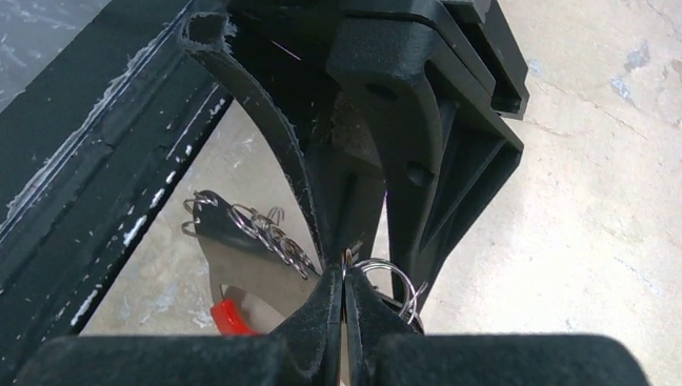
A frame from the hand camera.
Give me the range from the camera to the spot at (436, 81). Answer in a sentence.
The camera sees the spot at (436, 81) at a depth of 11.0 centimeters.
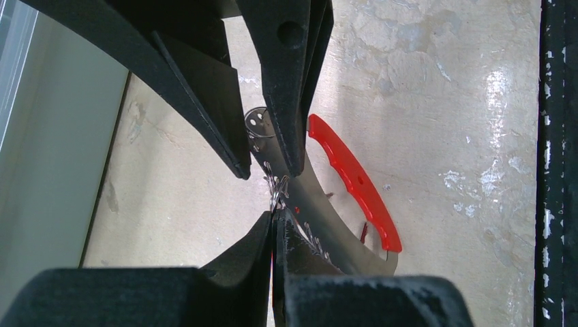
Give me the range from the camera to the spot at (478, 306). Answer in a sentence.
The camera sees the spot at (478, 306) at a depth of 19.7 centimeters.
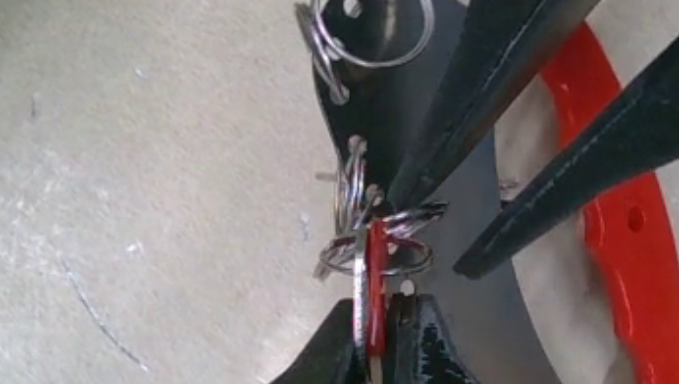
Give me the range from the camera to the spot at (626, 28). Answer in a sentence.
The camera sees the spot at (626, 28) at a depth of 21.5 centimeters.
